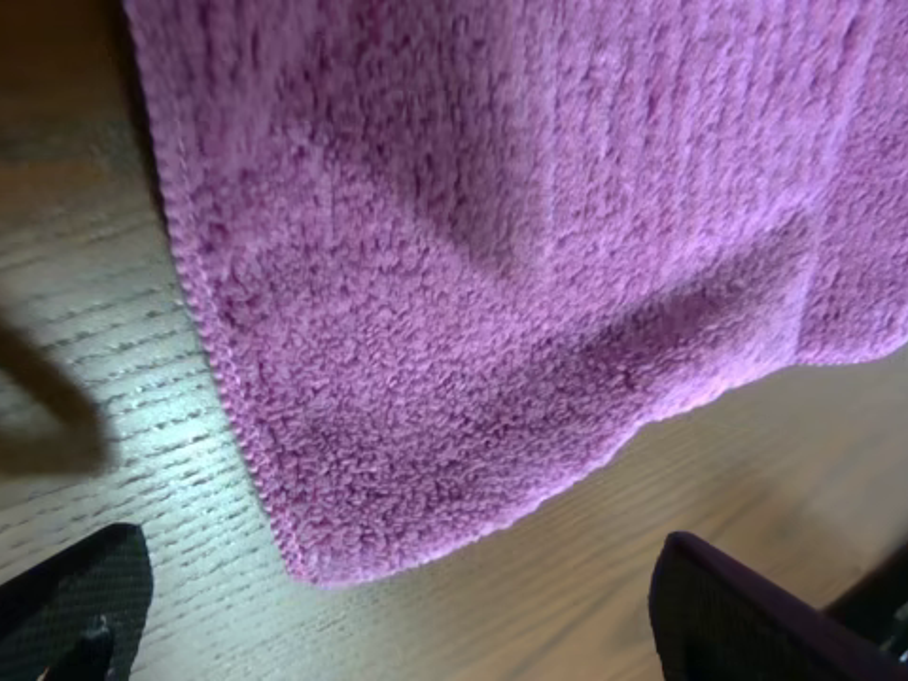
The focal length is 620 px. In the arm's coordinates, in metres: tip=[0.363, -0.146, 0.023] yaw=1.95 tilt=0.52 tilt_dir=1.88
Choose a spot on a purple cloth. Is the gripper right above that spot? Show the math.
Purple cloth: at (553, 210)
Going straight down, the gripper lands at: (323, 465)
Error right in the picture: about 0.049 m
Error up in the picture: about 0.042 m
Picture right, in the arm's axes = (cos(yaw), sin(yaw)) = (cos(1.95), sin(1.95)) = (-0.370, 0.929)
Picture up, in the arm's axes = (-sin(yaw), cos(yaw)) = (-0.929, -0.370)
Move = error right * picture right + error up * picture up = 0.049 * (-0.370, 0.929) + 0.042 * (-0.929, -0.370) = (-0.057, 0.030) m
New position = tip + move = (0.363, -0.146) + (-0.057, 0.030) = (0.306, -0.116) m
Distance to move = sqrt((-0.057)^2 + 0.030^2) = 0.064 m
Lined up (within 0.02 m)? 0.064 >= 0.02, so no
